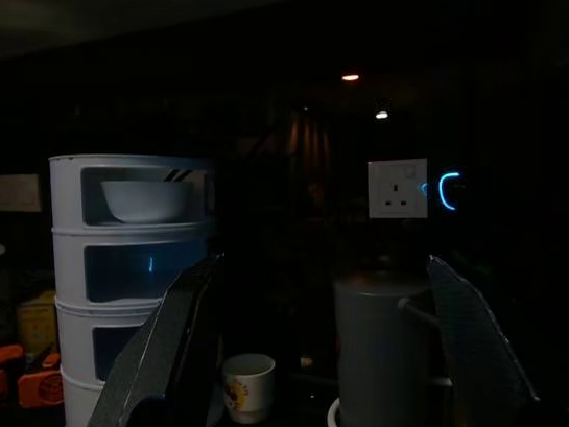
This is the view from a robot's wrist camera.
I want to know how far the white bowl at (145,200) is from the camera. Approx. 56.0 cm
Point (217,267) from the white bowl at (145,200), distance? Approx. 49.4 cm
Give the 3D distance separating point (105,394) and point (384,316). Approx. 44.6 cm
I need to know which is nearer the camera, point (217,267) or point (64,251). Point (217,267)
